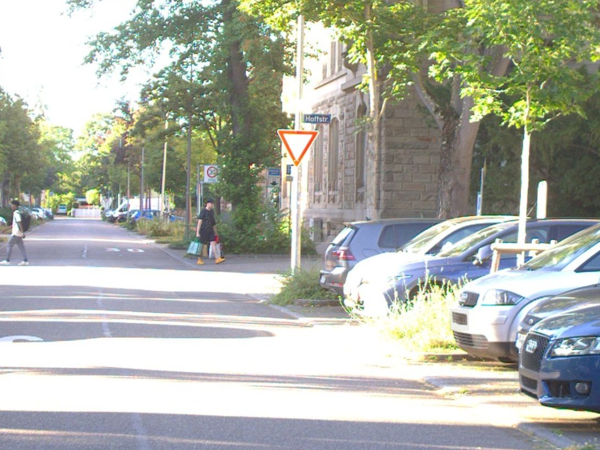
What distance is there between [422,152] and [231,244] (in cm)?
1022

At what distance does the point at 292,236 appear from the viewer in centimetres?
6066

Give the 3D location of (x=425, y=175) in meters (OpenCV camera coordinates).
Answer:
(4.13, -1.63, 62.64)

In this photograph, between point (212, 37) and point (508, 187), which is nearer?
point (508, 187)

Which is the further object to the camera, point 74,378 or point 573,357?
point 74,378

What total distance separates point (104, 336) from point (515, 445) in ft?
33.6

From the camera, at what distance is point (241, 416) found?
14352 mm

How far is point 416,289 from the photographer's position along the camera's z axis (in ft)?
79.3

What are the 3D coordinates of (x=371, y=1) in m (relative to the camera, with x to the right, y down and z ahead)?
(1.23, -3.84, 32.67)

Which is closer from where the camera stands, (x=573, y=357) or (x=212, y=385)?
(x=573, y=357)

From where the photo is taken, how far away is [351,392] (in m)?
16.7

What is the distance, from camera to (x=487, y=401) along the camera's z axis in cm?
1604

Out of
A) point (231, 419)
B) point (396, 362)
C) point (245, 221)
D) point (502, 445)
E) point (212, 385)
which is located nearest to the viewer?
point (502, 445)

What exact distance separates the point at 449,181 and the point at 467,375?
44614 millimetres

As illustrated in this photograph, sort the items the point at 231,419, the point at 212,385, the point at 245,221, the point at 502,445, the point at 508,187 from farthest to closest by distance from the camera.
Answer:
1. the point at 245,221
2. the point at 508,187
3. the point at 212,385
4. the point at 231,419
5. the point at 502,445

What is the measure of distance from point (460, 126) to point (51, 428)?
38933 mm

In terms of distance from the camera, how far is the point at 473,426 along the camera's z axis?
14.3m

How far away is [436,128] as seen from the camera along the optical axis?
62.7 metres

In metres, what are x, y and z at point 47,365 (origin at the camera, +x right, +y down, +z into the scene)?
(-2.47, 1.36, 18.42)

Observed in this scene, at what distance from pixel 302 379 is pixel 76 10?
151 ft

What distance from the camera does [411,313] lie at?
70.1 feet

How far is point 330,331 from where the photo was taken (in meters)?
25.2

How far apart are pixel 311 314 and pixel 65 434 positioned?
16.1 metres
